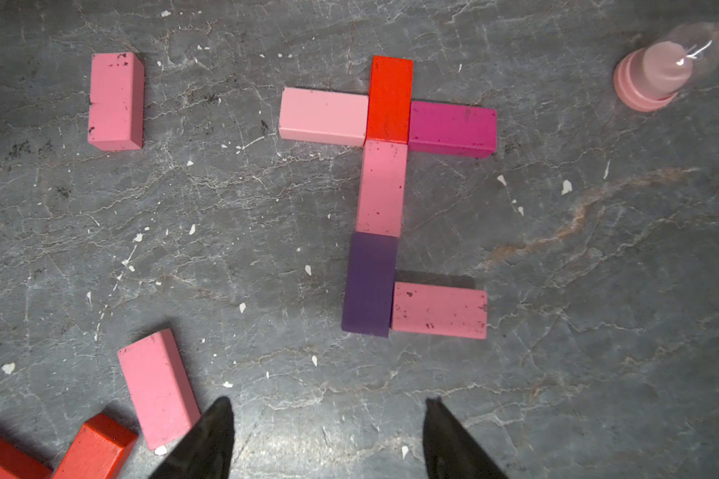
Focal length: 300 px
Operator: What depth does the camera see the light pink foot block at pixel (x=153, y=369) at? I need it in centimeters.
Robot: It's 18.5 cm away.
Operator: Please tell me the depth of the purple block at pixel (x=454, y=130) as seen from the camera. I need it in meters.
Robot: Estimated at 0.206 m.
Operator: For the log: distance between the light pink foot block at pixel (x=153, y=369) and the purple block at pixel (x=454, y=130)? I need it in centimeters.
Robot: Roughly 24.3 cm in a straight line.
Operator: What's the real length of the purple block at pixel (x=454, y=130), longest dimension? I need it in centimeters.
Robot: Roughly 6.0 cm at its longest.
